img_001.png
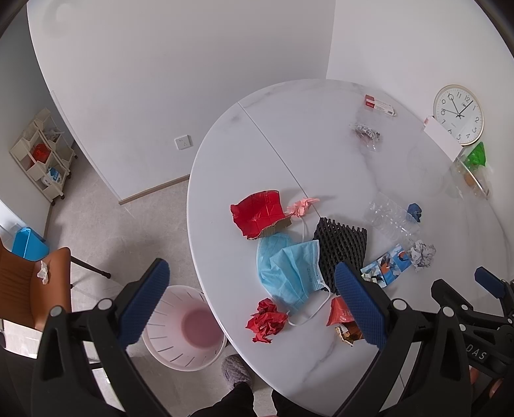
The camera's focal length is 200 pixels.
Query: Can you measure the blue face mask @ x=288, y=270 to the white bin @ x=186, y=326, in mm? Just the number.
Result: 558
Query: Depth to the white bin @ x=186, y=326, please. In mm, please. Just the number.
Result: 597
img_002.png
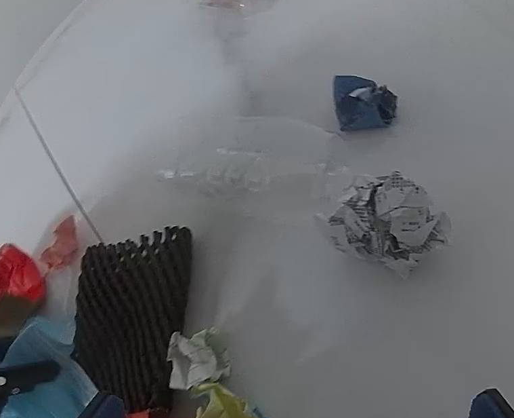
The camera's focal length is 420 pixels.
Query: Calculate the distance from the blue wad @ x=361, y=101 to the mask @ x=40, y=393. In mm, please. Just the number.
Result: 308
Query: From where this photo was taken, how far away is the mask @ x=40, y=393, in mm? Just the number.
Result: 239
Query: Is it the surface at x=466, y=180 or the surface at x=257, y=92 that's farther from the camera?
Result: surface at x=257, y=92
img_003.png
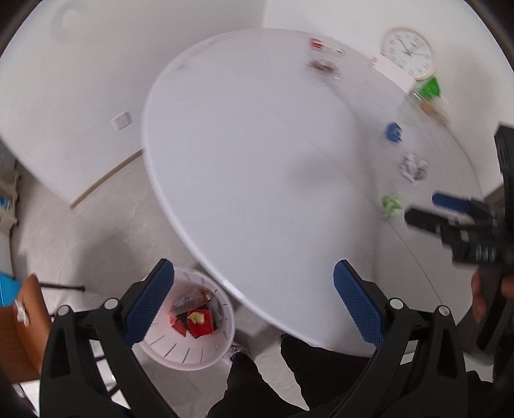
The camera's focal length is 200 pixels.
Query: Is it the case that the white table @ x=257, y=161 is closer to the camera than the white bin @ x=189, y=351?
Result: Yes
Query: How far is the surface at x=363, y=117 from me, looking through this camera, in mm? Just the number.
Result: 351
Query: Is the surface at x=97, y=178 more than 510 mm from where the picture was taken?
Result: Yes
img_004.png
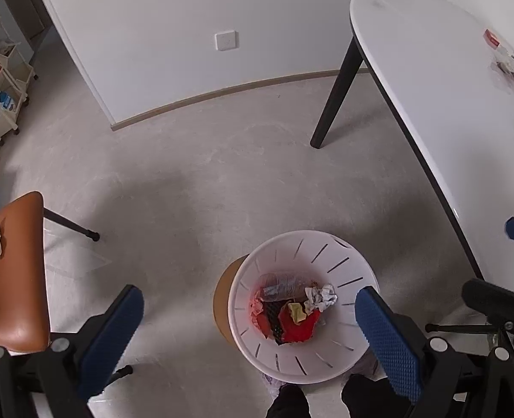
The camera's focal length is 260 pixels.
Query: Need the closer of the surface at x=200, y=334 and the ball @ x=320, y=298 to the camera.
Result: ball @ x=320, y=298
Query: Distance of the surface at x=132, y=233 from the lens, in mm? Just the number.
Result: 919
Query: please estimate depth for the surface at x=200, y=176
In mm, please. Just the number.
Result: 1018
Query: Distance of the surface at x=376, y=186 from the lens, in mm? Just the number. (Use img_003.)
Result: 272
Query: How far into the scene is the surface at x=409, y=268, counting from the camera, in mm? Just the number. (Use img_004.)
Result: 890
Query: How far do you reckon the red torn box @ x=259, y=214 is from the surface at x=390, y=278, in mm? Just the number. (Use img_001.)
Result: 249
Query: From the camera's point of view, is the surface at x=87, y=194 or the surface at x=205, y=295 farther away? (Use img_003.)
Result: surface at x=87, y=194
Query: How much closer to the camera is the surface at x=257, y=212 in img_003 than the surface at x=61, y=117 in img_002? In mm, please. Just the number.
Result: 261
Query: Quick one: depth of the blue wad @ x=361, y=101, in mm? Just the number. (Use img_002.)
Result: 301
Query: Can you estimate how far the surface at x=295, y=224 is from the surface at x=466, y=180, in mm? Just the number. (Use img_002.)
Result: 126
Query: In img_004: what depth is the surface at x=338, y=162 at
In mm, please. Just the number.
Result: 1059
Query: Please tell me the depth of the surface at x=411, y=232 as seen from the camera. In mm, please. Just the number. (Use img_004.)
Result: 947
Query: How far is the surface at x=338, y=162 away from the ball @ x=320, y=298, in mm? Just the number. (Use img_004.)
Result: 682
